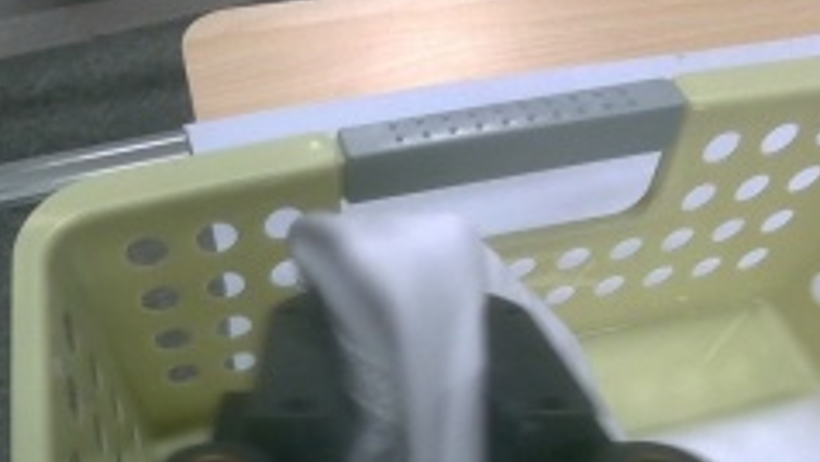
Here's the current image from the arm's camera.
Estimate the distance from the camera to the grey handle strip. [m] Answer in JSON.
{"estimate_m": 0.158}
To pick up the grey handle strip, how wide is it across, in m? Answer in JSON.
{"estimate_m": 0.015}
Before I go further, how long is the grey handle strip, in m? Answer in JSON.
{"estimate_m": 0.077}
